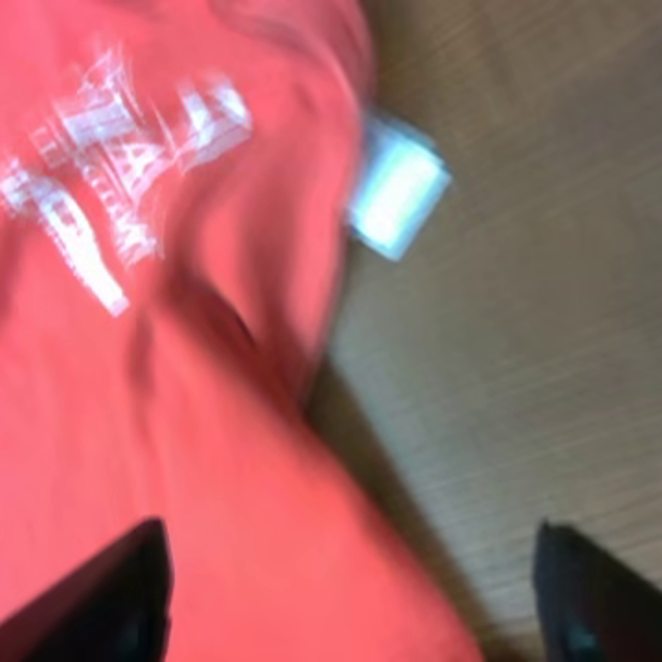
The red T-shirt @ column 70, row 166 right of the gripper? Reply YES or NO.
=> NO
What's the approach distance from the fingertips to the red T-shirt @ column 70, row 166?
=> Around 6.8in to go.
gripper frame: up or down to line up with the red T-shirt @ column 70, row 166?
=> It's up.
